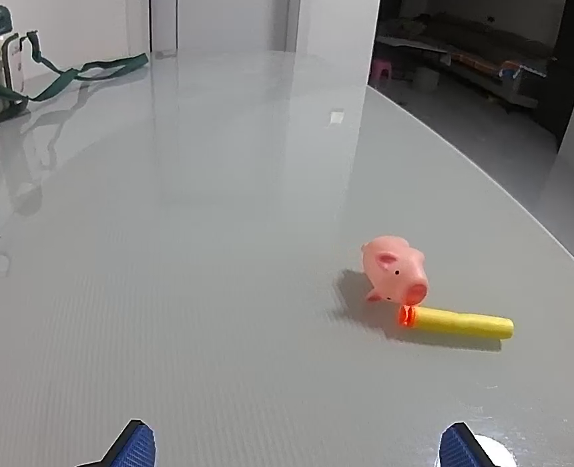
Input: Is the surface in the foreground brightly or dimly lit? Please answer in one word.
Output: Brightly
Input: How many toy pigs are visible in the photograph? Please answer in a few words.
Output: One toy pig.
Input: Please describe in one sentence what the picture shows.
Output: The picture shows a pink toy pig beside a yellow foam dart with an orange tip on a glossy grey surface, with a green strap-like item in the far left corner.
Input: Which is nearer to the camera, would you say: the grey table at pixel <198, 202> or the yellow foam dart at pixel <462, 325>?
Output: The yellow foam dart
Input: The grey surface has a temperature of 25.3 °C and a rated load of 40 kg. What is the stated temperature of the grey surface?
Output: The stated temperature of the grey surface is 25.3 °C.
